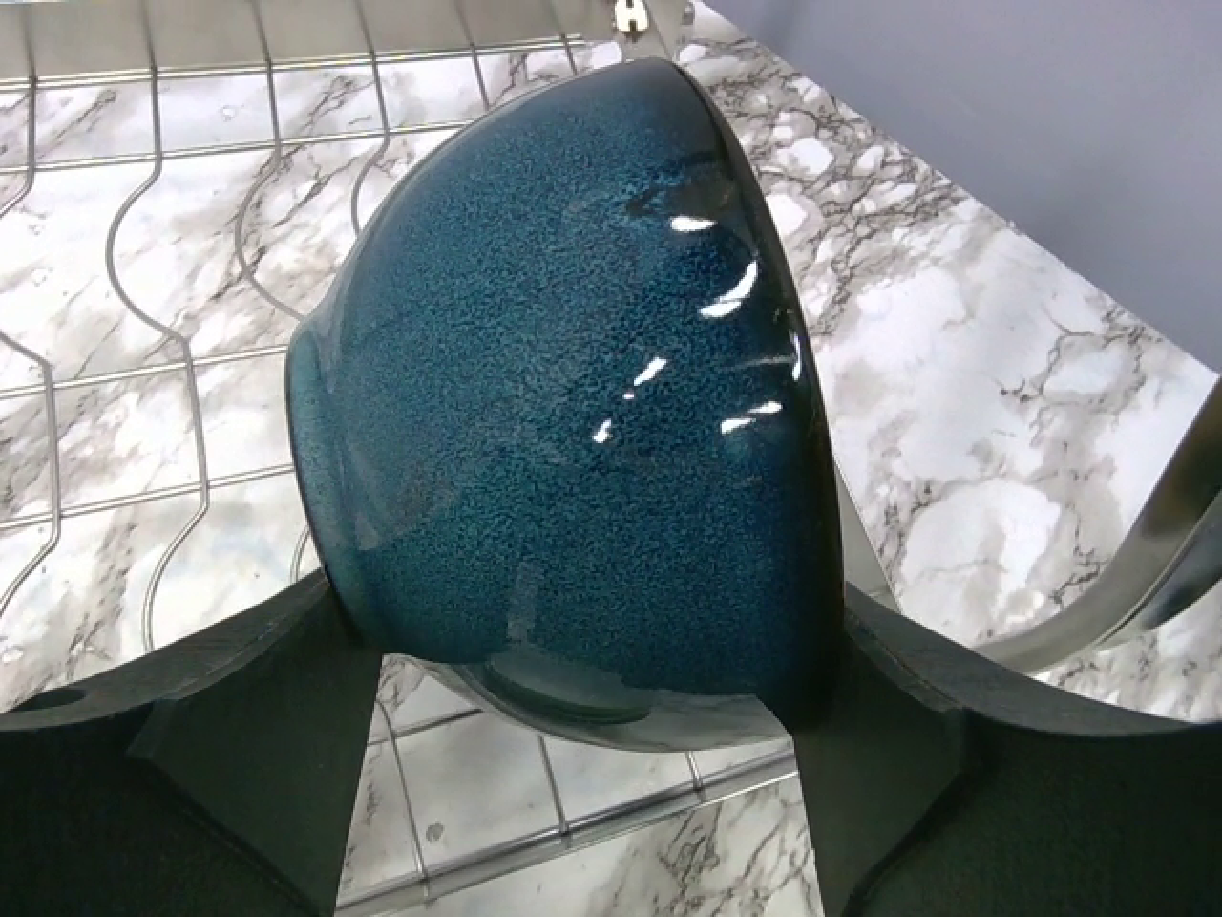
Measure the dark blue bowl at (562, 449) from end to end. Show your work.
Actual span ≈ 8.9 cm
Endpoints: (492, 115), (624, 745)
Span in pixels = √((624 − 492)² + (745 − 115)²) = 644 px
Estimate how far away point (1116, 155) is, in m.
0.347
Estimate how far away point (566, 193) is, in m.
0.089
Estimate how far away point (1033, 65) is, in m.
0.349
